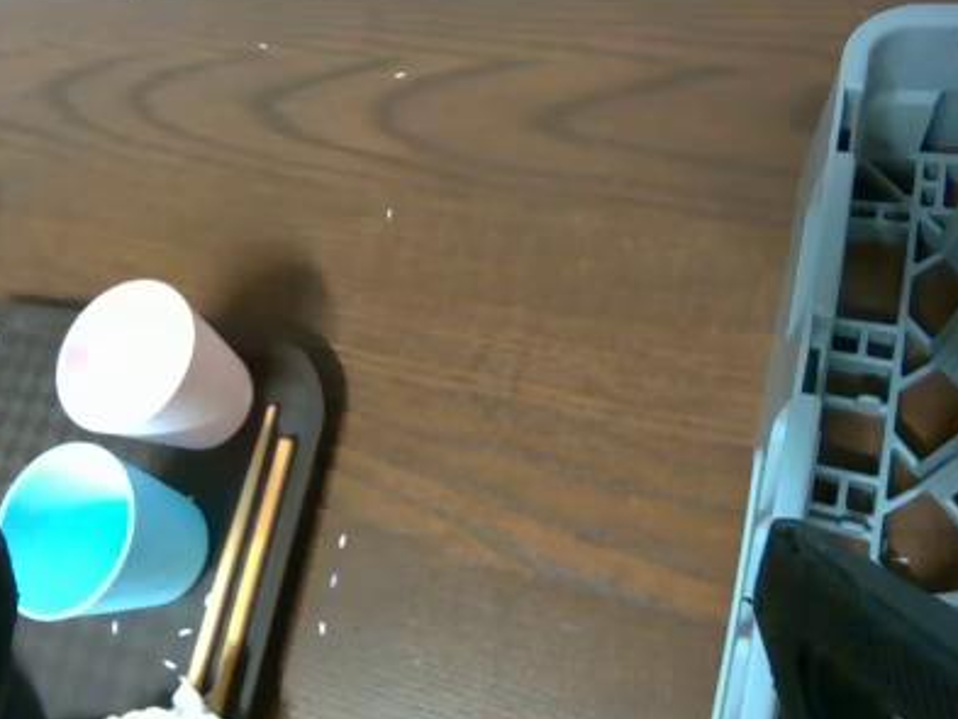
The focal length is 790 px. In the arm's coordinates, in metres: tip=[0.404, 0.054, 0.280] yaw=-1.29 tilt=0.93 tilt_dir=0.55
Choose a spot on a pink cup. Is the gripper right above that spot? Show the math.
Pink cup: pixel (152, 381)
Where the gripper would land: (615, 659)
Error right in the picture: about -0.197 m
Error up in the picture: about 0.121 m
Picture right, in the arm's axes = (cos(yaw), sin(yaw)) = (cos(-1.29), sin(-1.29)) = (0.277, -0.961)
Picture up, in the arm's axes = (-sin(yaw), cos(yaw)) = (0.961, 0.277)
Move = error right * picture right + error up * picture up = -0.197 * (0.277, -0.961) + 0.121 * (0.961, 0.277) = (0.062, 0.223) m
New position = tip + move = (0.404, 0.054) + (0.062, 0.223) = (0.466, 0.277) m
Length of the move = sqrt(0.062^2 + 0.223^2) = 0.231 m
Lined up (within 0.02 m)? 0.231 >= 0.02, so no
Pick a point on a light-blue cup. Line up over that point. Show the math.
Light-blue cup: pixel (103, 532)
Where the gripper would land: (615, 659)
Error right in the picture: about -0.243 m
Error up in the picture: about 0.059 m
Picture right, in the arm's axes = (cos(yaw), sin(yaw)) = (cos(-1.29), sin(-1.29)) = (0.277, -0.961)
Picture up, in the arm's axes = (-sin(yaw), cos(yaw)) = (0.961, 0.277)
Move = error right * picture right + error up * picture up = -0.243 * (0.277, -0.961) + 0.059 * (0.961, 0.277) = (-0.011, 0.250) m
New position = tip + move = (0.404, 0.054) + (-0.011, 0.250) = (0.393, 0.304) m
Length of the move = sqrt((-0.011)^2 + 0.250^2) = 0.250 m
Lined up to begin with (within 0.02 m)? 0.250 >= 0.02, so no
